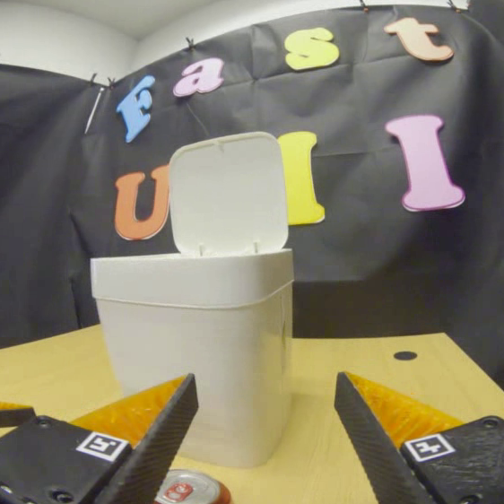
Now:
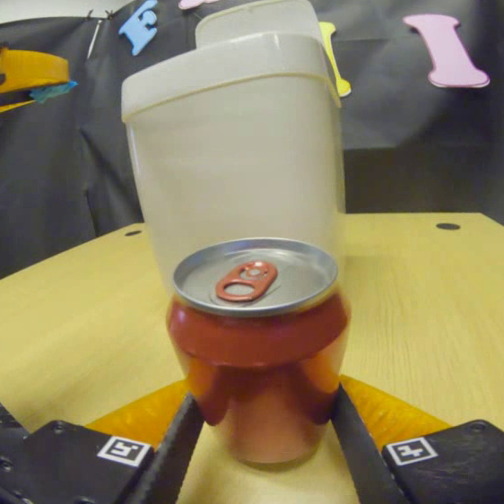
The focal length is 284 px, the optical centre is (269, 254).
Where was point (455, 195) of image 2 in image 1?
[419, 318]
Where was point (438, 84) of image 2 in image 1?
[410, 209]
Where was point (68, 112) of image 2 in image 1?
[61, 190]
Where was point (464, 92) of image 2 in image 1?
[438, 213]
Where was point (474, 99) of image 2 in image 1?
[447, 218]
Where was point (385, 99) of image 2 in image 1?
[356, 227]
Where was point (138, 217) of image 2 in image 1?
hidden
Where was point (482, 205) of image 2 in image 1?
[446, 325]
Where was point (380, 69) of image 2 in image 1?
[355, 193]
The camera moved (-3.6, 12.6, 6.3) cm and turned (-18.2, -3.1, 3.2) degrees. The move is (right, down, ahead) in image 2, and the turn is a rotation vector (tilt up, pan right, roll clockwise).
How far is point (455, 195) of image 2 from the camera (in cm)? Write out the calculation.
Match in image 1: (419, 318)
Lens distortion: too large to triangulate
Depth by eye ≈ 59.6 cm
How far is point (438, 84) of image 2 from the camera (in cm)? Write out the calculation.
Match in image 1: (410, 209)
Lens distortion: too large to triangulate
Depth by eye ≈ 47.8 cm
